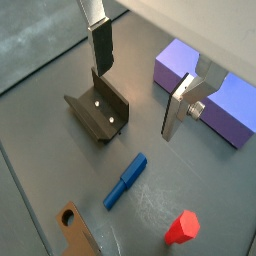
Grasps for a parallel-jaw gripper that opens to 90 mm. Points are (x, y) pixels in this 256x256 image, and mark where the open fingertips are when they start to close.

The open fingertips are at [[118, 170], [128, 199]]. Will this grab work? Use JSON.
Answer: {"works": true}

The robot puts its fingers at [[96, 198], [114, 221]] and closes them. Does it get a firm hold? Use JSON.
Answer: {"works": false, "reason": "off_balance"}

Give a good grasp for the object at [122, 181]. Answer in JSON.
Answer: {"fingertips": [[117, 172], [133, 193]]}

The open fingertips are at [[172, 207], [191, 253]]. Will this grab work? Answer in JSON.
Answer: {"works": true}

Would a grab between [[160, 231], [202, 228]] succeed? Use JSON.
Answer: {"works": true}

